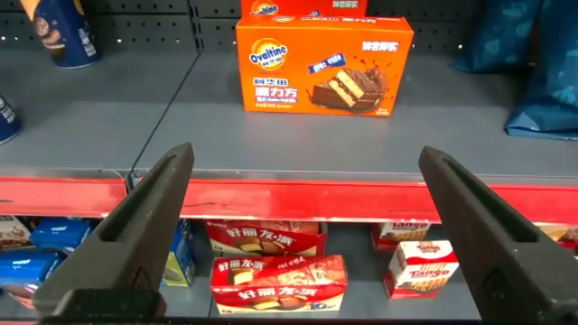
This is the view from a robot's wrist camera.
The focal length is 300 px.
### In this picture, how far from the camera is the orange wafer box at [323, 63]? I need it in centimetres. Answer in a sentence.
The estimated depth of the orange wafer box at [323, 63] from the camera is 32.6 centimetres.

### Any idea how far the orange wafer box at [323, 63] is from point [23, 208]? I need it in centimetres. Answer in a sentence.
A string stretched from the orange wafer box at [323, 63] to point [23, 208] would measure 34.1 centimetres.

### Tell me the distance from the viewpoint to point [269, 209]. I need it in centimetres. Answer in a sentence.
The camera sees point [269, 209] at a depth of 29.6 centimetres.

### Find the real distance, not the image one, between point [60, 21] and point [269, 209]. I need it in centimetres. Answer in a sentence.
A straight line from point [60, 21] to point [269, 209] would be 40.1 centimetres long.

